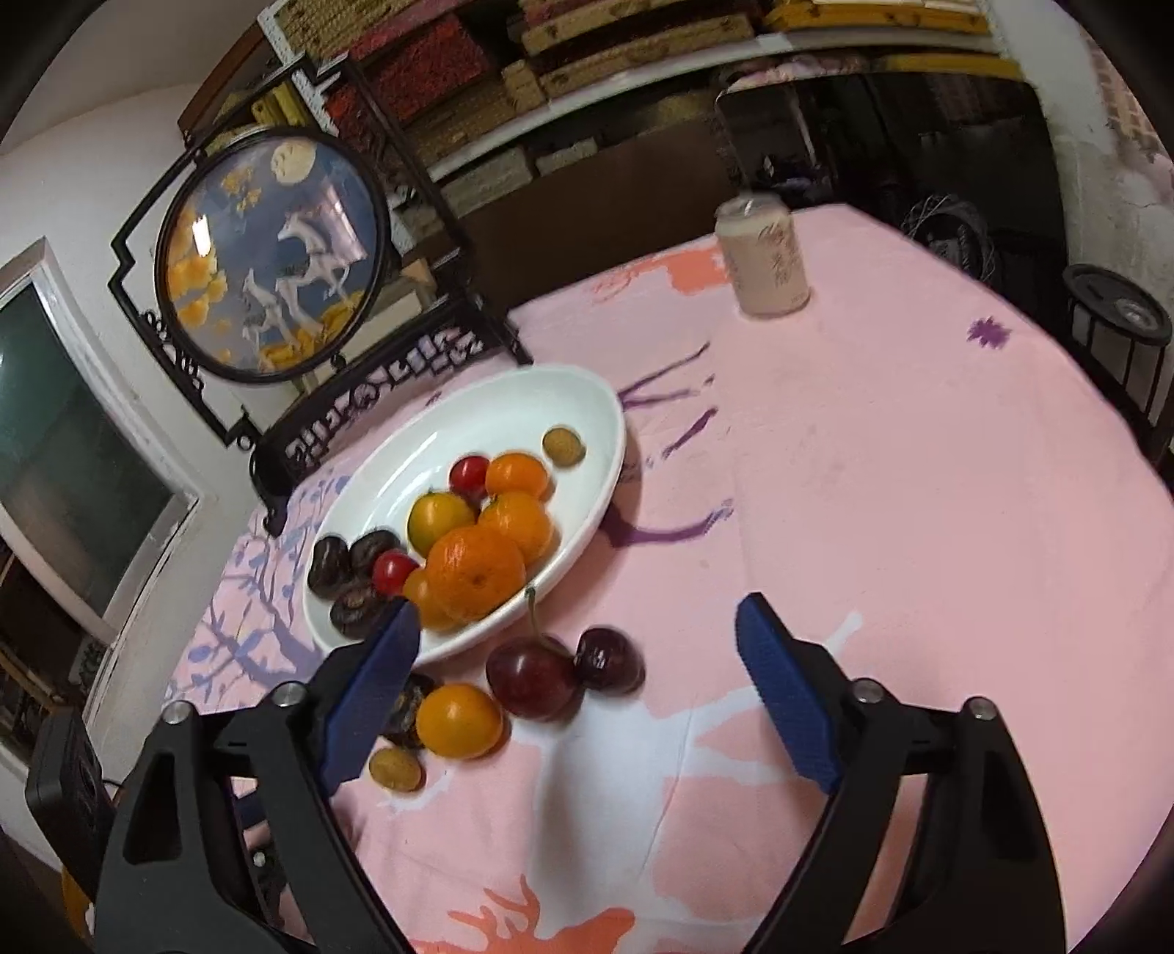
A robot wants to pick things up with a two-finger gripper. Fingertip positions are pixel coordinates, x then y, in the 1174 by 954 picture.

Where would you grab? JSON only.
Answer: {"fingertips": [[497, 715], [651, 630]]}

